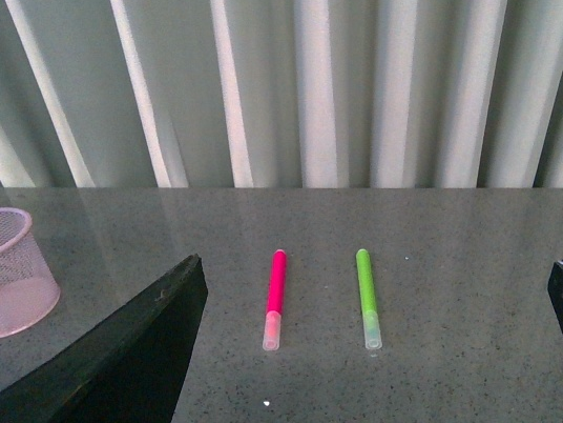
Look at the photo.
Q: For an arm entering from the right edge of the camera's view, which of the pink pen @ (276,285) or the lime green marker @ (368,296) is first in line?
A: the lime green marker
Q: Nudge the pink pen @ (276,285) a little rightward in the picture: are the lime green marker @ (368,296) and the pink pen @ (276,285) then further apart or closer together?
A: closer together
